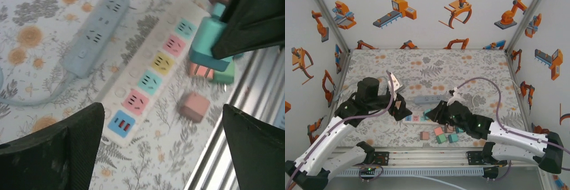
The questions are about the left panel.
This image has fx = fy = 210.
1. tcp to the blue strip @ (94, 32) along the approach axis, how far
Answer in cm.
In the gripper's forward direction, the gap from the tips to the blue strip @ (94, 32) measures 22.5 centimeters.
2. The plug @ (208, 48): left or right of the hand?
Relative to my fingers, the plug @ (208, 48) is on my right.
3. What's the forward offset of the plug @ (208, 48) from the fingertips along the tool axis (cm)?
Along where the gripper points, the separation between its tips and the plug @ (208, 48) is 7.7 centimeters.
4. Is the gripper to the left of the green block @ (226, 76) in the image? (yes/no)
yes
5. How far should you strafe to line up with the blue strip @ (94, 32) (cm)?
Compared with the fingertips, the blue strip @ (94, 32) sits off to the side by 12.1 centimeters to the left.
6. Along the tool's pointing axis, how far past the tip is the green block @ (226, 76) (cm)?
In the gripper's forward direction, the gap from the tips to the green block @ (226, 76) measures 18.1 centimeters.
